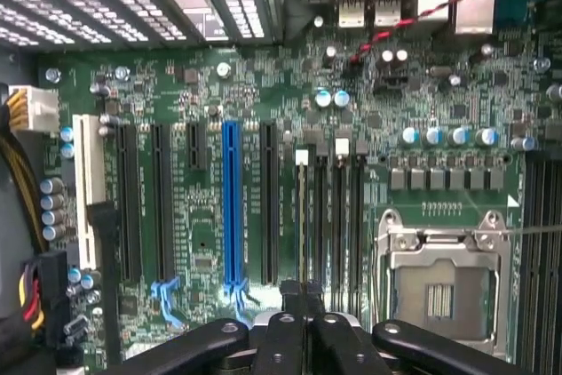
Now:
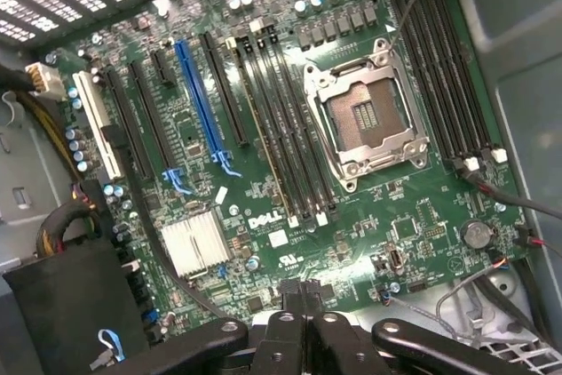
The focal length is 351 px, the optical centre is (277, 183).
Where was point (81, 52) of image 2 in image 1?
[94, 87]
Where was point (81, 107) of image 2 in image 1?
[71, 157]
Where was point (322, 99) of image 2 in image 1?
[393, 265]
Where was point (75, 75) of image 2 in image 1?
[75, 117]
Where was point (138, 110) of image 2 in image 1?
[146, 185]
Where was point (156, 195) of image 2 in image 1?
[135, 299]
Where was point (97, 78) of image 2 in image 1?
[105, 130]
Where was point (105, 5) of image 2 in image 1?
[147, 39]
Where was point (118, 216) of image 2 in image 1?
[78, 306]
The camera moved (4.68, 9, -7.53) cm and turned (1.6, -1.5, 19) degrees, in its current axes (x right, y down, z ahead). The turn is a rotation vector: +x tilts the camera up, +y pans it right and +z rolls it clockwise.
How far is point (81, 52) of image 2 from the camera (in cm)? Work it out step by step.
In image 1: (94, 87)
Lens distortion: small
Without the rotation = (94, 87) rotated by (-1.6, 1.5, -19) degrees = (87, 160)
Shift in y = 160 - 52 = 108 px
Pixels from centre = 160 - 183 = -23 px
Depth = (focal length * move down - pixels from centre * move ahead) / shift = (351 * 9 - (-23) * (-7.53)) / 108 = (3159 - 173.19) / 108 = 2985.81 / 108 = 27.6 cm
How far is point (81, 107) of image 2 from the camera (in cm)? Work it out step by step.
In image 1: (71, 157)
Lens distortion: small
Without the rotation = (71, 157) rotated by (-1.6, 1.5, -19) degrees = (87, 233)
Shift in y = 233 - 107 = 126 px
Pixels from centre = 233 - 183 = 50 px
Depth = (focal length * move down - pixels from centre * move ahead) / shift = (351 * 9 - 50 * (-7.53)) / 126 = (3159 - (-376.5)) / 126 = 3535.5 / 126 = 28.1 cm
